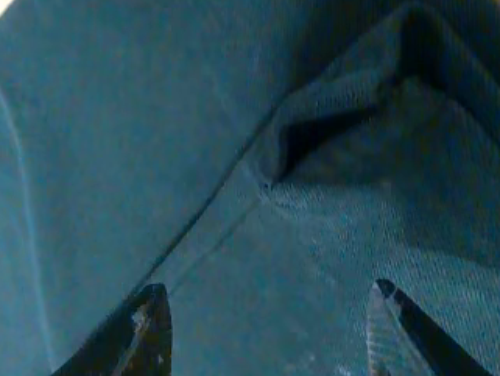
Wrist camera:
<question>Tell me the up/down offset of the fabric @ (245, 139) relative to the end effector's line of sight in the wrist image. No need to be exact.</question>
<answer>Estimate: 1cm up.</answer>
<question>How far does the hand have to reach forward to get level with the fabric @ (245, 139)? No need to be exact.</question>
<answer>Around 6cm to go.</answer>
